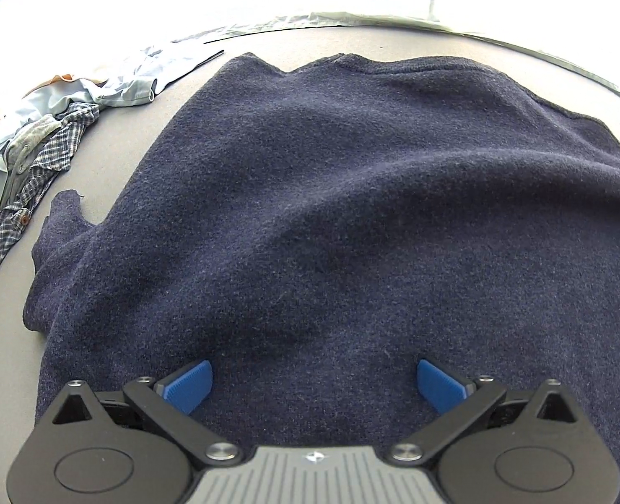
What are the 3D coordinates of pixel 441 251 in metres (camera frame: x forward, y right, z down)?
(0.160, 0.071, -0.001)

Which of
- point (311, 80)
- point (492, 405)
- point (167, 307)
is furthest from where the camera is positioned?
point (311, 80)

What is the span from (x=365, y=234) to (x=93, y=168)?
0.317 meters

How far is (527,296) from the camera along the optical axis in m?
0.142

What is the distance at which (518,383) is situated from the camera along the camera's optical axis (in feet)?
0.393

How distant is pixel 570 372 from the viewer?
0.115 m

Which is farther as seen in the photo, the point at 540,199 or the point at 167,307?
the point at 540,199

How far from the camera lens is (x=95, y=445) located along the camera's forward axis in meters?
0.049

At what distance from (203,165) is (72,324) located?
118 mm

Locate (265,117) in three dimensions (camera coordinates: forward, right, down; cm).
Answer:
(20.8, -3.1, -9.6)

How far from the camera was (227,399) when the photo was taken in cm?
13.4

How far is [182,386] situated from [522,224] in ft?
0.658

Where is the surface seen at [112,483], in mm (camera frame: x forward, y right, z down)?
(39, -39, 43)

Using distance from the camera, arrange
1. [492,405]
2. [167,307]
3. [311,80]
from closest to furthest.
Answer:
[492,405] → [167,307] → [311,80]

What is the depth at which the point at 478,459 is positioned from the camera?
48mm

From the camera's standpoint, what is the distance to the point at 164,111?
1.021 feet

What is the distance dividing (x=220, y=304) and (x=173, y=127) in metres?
0.138

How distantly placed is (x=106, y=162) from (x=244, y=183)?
223 millimetres

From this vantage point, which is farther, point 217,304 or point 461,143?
point 461,143

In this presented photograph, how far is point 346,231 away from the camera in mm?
162

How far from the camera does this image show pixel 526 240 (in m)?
0.158

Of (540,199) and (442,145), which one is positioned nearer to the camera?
(540,199)

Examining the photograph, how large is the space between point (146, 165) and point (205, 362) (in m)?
0.130
